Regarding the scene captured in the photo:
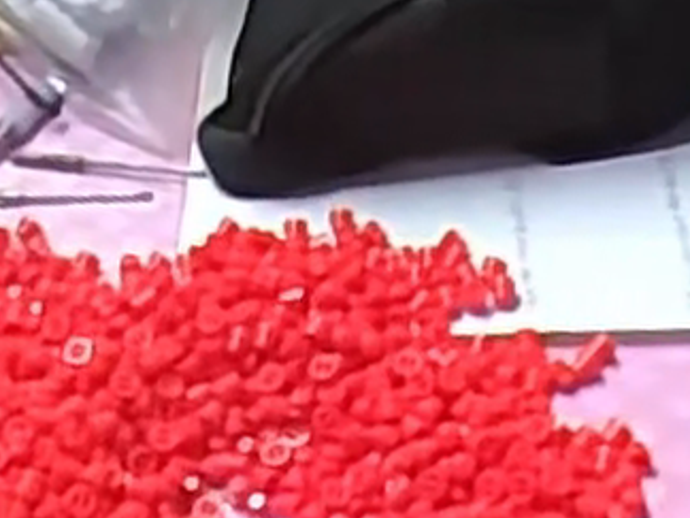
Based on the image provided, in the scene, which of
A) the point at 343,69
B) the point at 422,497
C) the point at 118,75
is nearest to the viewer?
the point at 422,497

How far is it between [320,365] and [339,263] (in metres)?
0.05

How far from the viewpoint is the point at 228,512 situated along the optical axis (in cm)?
52.1

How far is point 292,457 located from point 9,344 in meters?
0.11

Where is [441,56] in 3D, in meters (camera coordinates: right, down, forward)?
(0.036, -0.076, 0.602)

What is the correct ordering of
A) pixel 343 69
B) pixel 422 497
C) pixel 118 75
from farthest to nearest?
pixel 118 75 > pixel 343 69 > pixel 422 497

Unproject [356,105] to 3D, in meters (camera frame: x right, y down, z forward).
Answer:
(0.004, -0.058, 0.610)

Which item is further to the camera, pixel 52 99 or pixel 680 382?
pixel 52 99

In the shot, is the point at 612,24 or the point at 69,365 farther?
the point at 612,24

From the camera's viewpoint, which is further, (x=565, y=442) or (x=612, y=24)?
(x=612, y=24)

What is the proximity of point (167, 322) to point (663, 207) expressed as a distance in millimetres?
193

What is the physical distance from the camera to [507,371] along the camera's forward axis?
0.55 m

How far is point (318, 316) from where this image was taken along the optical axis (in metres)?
0.56

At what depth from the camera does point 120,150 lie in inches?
26.19

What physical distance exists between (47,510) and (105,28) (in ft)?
0.80

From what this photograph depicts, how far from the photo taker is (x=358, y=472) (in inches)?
20.50

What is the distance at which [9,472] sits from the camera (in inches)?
20.12

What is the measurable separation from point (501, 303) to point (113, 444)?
0.478 feet

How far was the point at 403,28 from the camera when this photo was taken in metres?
0.59

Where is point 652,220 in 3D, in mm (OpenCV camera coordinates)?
(114, -15, 605)

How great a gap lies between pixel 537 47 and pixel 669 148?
7.0 centimetres

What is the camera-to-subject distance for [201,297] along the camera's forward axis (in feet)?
1.84

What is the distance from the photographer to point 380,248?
0.59 meters
